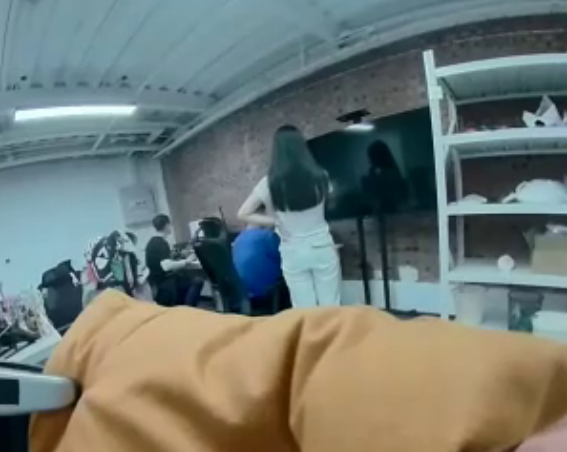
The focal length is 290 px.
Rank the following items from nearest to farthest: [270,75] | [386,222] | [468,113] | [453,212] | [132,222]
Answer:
1. [453,212]
2. [468,113]
3. [386,222]
4. [270,75]
5. [132,222]

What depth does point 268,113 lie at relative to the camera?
3.395 m

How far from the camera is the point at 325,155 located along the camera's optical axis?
7.863 feet

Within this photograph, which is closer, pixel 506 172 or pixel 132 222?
pixel 506 172

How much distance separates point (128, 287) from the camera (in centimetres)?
182.0

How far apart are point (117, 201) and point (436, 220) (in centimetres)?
464.7

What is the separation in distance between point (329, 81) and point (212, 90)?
66.98 inches

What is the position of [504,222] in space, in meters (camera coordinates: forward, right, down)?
(1.788, 1.614, -0.130)

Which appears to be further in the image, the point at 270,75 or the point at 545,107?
the point at 270,75

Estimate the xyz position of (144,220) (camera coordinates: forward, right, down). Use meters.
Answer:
(4.950, -2.325, -0.176)

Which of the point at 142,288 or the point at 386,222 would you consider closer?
the point at 142,288

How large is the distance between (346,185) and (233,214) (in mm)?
1997

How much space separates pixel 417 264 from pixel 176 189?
13.053 feet

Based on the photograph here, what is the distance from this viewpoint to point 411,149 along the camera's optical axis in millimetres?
1893

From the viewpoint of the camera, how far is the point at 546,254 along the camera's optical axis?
1.205m

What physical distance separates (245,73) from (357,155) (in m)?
2.106

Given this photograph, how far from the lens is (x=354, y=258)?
272.9cm

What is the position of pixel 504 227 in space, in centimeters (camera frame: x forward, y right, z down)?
(178.8, 162.1, -8.7)

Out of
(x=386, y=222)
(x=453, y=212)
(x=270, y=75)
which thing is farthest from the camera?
(x=270, y=75)

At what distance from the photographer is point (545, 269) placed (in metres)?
1.214

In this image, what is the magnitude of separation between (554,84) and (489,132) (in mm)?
743

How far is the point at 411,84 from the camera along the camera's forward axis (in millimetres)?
2282

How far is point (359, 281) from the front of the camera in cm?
268.9
